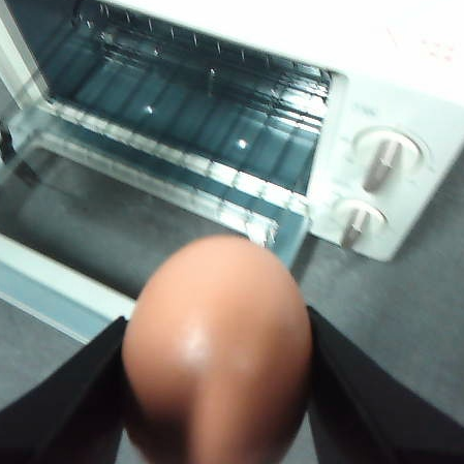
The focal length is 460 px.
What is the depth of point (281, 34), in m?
0.245
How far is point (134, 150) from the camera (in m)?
0.422
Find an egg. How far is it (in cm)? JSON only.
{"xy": [217, 345], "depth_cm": 8.8}
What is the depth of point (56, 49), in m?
0.419
